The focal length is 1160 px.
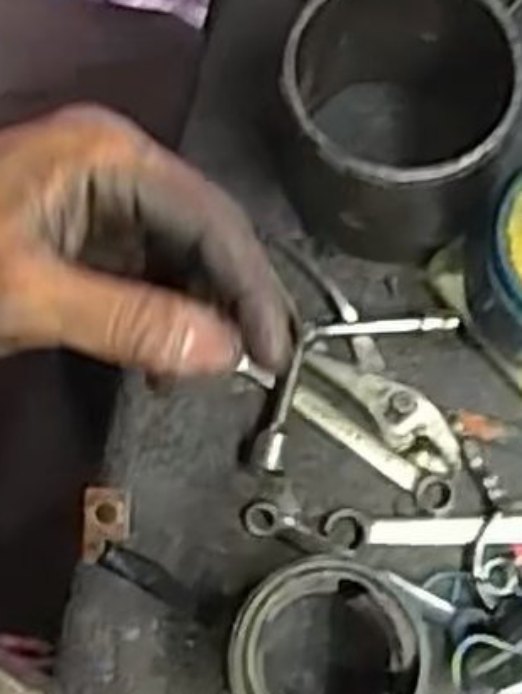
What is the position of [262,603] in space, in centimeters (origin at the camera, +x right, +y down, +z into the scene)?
(0.1, 10.3, 47.5)

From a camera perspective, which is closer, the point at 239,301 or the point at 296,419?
the point at 239,301

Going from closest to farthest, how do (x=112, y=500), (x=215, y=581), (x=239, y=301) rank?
1. (x=239, y=301)
2. (x=112, y=500)
3. (x=215, y=581)

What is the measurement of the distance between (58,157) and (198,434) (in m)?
0.265

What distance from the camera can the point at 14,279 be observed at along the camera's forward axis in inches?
12.66

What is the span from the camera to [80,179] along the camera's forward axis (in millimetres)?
335

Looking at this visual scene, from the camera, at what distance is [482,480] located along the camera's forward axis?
561 mm

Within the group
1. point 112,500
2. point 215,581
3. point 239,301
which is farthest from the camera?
point 215,581

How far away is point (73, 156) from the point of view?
1.092 feet

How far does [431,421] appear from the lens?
22.43 inches

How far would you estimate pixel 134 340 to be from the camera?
33.0 centimetres

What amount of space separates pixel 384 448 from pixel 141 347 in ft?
0.870

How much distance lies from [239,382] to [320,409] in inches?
1.69

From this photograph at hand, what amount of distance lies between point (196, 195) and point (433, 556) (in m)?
0.280

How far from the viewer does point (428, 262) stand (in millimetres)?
596

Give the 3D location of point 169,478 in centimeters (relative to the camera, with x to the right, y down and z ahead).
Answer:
(-4.4, 6.4, 57.2)

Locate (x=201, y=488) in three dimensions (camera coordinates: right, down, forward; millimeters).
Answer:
(-29, 69, 571)

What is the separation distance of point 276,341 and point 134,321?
0.043m

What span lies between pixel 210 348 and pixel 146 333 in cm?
1.9

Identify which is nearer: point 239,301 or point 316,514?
point 239,301

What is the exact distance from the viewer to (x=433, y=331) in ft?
1.934

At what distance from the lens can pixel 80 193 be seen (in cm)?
33.7

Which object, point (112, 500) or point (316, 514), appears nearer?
point (112, 500)
